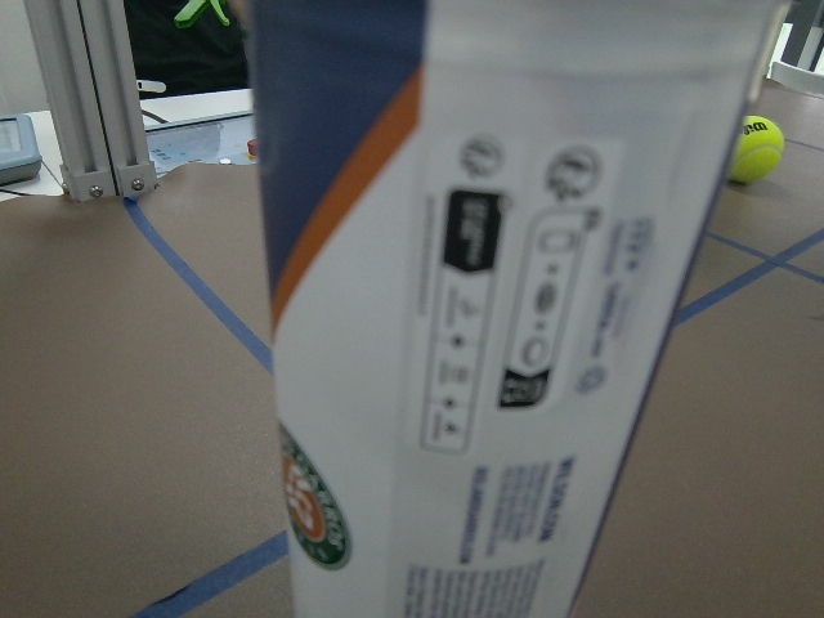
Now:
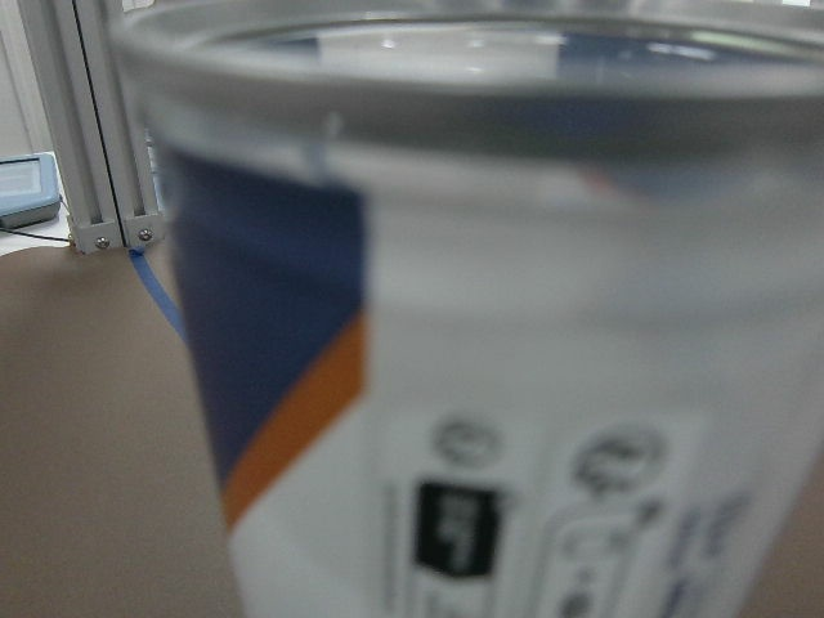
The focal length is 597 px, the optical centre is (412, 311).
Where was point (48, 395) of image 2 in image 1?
[57, 325]
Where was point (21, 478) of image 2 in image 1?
[39, 393]
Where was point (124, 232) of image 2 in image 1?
[117, 181]
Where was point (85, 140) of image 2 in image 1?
[80, 90]
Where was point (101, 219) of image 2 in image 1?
[94, 168]
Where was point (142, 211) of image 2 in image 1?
[134, 162]
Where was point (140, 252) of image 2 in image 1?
[134, 201]
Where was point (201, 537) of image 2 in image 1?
[212, 439]
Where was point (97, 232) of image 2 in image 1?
[91, 180]
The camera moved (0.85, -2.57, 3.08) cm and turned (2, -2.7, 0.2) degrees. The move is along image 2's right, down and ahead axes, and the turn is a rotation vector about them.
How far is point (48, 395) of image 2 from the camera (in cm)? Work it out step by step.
Same point in image 1: (57, 325)
Lens distortion: small
Corrected for the turn = (57, 325) rotated by (-2, 2.7, -0.2) degrees = (94, 346)
Parallax in y = 346 - 395 = -49 px
Pixels from centre = 346 - 311 = 35 px
Depth = (focal length * move down - pixels from centre * move ahead) / parallax = (597 * (-2.57) - 35 * 3.08) / (-49) = (-1534.29 - 107.8) / (-49) = -1642.09 / (-49) = 33.5 cm
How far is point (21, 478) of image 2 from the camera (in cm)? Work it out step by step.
Same point in image 1: (39, 393)
Lens distortion: small
Corrected for the turn = (39, 393) rotated by (-2, 2.7, -0.2) degrees = (75, 413)
Parallax in y = 413 - 478 = -65 px
Pixels from centre = 413 - 311 = 102 px
Depth = (focal length * move down - pixels from centre * move ahead) / parallax = (597 * (-2.57) - 102 * 3.08) / (-65) = (-1534.29 - 314.16) / (-65) = -1848.45 / (-65) = 28.4 cm
